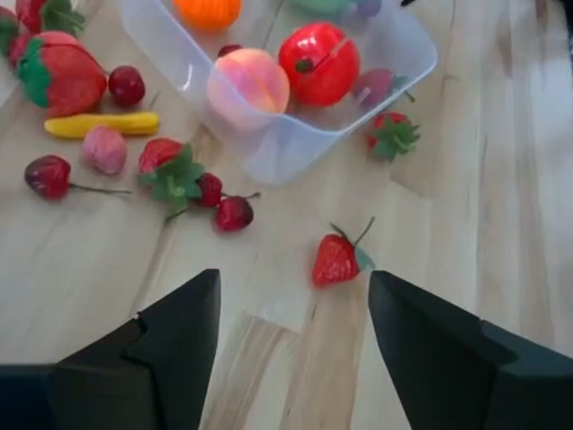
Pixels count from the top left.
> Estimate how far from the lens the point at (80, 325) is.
The depth is 19.6 cm.
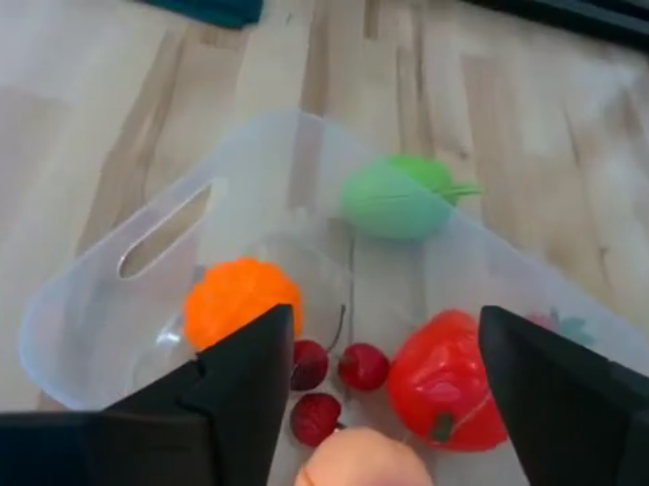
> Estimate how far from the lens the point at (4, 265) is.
The depth is 21.4 cm.
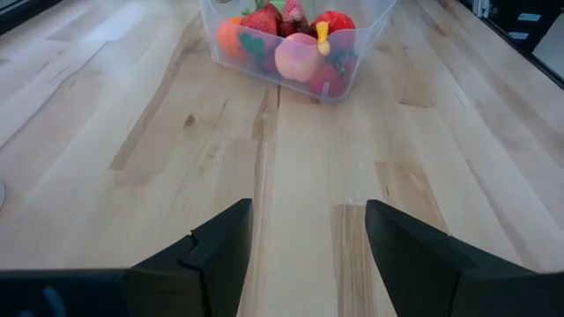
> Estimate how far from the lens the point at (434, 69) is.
The depth is 34.9 cm.
